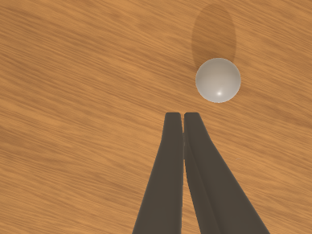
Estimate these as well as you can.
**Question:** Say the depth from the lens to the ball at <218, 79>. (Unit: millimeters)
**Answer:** approx. 264 mm

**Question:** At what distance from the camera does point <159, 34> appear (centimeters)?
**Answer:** approx. 29.1 cm

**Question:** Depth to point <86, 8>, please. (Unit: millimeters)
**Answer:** approx. 284 mm

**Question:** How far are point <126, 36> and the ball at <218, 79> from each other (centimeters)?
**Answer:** approx. 10.1 cm

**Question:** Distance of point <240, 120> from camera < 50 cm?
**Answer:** yes

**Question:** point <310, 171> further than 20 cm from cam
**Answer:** yes

